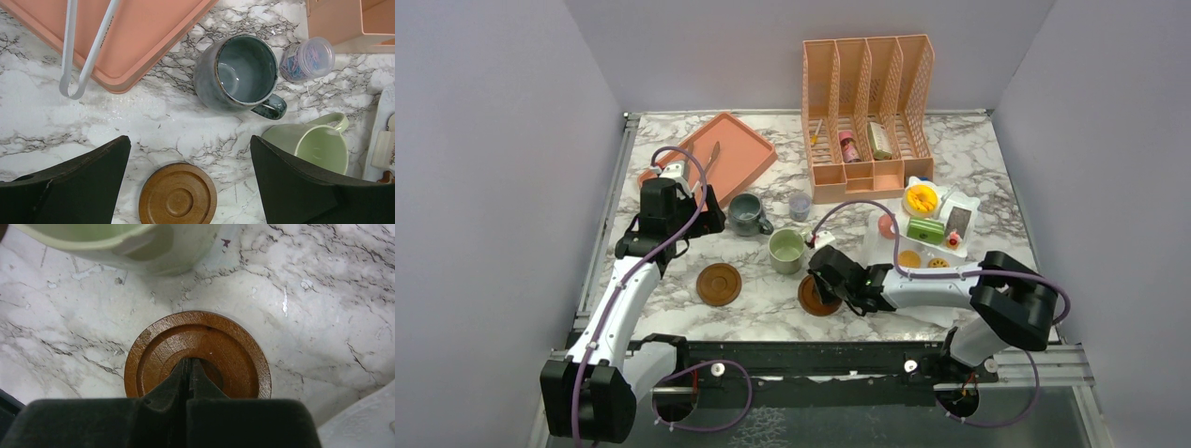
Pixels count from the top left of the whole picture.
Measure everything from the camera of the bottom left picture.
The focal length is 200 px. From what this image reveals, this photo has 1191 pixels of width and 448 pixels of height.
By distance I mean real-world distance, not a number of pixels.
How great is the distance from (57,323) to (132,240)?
0.144 metres

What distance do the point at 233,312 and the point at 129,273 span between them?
0.276 ft

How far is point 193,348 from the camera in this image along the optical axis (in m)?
0.149

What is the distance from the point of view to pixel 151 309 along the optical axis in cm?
15.5

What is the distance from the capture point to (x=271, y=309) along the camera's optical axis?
0.143 meters

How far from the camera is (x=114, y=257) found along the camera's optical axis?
7.4cm

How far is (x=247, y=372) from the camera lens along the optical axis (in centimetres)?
14.6

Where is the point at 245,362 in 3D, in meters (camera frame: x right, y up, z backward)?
(0.033, -0.018, -0.145)

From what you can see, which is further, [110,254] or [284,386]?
[284,386]

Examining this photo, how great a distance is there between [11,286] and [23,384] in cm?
8.6

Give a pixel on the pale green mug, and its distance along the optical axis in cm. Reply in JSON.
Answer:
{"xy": [139, 245], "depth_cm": 6.8}

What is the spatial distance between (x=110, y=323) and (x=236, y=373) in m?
0.105

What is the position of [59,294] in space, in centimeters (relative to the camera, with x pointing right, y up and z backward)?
(-11.3, 3.5, -16.3)

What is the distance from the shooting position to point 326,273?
134 millimetres

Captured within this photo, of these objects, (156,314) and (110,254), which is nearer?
(110,254)

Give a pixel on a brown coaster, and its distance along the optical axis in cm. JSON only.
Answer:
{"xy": [154, 355], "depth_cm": 15.4}

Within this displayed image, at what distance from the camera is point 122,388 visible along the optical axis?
0.554ft

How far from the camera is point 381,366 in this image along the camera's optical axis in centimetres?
13.8

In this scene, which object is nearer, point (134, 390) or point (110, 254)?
point (110, 254)
